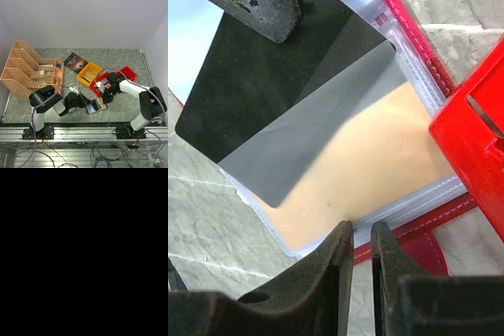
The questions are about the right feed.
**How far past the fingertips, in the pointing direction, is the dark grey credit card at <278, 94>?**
1.1in

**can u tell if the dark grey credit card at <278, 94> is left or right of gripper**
left

